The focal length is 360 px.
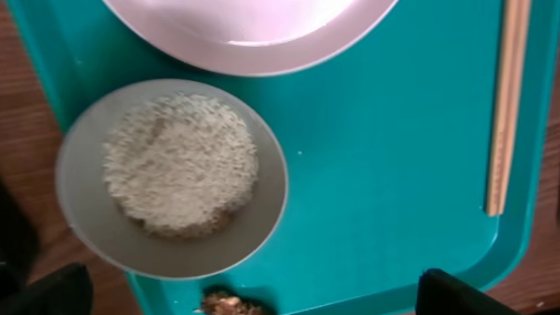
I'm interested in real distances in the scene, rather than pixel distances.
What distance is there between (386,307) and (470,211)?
0.343 ft

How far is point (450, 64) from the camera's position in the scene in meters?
0.241

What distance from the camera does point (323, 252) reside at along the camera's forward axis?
0.934 feet

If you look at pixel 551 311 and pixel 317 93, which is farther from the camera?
pixel 551 311

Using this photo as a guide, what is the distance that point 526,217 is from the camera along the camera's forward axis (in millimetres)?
287

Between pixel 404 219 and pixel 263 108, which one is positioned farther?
pixel 404 219

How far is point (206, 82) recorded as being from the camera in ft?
0.709

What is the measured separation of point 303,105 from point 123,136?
0.371 ft

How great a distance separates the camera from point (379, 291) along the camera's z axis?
1.025 ft

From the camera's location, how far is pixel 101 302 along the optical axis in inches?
10.59

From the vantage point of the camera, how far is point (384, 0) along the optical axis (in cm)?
19.9

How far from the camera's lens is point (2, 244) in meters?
0.199

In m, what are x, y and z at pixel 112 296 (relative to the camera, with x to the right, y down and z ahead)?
(-0.129, 0.107, 0.268)

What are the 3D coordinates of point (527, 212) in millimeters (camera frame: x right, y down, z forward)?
(187, 42, 285)

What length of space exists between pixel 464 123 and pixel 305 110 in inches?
4.55

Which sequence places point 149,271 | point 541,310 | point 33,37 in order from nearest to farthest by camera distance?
point 33,37, point 149,271, point 541,310

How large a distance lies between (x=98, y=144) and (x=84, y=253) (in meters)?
0.097

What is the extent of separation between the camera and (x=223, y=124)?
21.9 centimetres

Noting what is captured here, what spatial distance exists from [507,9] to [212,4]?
0.182m

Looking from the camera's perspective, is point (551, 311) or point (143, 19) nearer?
point (143, 19)

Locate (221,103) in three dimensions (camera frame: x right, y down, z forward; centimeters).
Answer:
(-3.6, -3.2, 21.5)

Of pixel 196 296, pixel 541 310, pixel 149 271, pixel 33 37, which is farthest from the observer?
pixel 541 310

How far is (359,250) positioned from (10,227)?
0.245m
